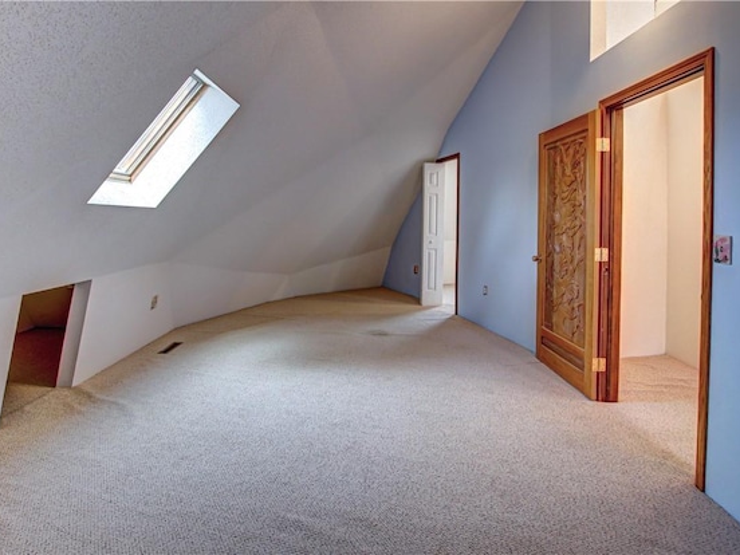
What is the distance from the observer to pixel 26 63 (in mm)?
1679

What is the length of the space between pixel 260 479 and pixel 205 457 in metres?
0.36

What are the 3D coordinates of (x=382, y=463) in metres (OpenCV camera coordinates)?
(0.06, 0.89, 2.50)

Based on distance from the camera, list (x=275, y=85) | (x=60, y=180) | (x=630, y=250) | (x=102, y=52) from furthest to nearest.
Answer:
(x=630, y=250)
(x=275, y=85)
(x=60, y=180)
(x=102, y=52)

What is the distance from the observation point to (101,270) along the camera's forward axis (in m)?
3.66

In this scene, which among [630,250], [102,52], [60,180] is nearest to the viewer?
[102,52]

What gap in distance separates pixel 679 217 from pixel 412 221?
4046mm

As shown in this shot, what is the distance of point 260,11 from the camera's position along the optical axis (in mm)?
2730

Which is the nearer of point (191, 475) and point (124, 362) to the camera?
point (191, 475)

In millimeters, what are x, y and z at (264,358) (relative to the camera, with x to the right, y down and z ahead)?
(-871, 670, 4280)

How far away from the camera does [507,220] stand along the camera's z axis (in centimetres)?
495

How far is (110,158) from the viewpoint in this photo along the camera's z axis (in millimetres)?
2615

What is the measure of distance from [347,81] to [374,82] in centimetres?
40

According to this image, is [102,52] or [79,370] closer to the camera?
[102,52]

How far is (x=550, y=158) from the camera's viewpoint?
4.07 m

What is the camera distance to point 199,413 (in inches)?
120

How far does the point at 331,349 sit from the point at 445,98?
2.95 meters

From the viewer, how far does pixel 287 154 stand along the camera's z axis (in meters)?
4.53

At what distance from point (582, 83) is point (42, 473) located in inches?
154

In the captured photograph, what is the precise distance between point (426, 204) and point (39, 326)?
4697mm

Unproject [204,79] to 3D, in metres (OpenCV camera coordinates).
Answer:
(-0.97, -1.15, 3.01)

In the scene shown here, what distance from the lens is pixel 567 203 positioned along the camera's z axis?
12.4 feet

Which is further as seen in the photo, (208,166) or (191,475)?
(208,166)
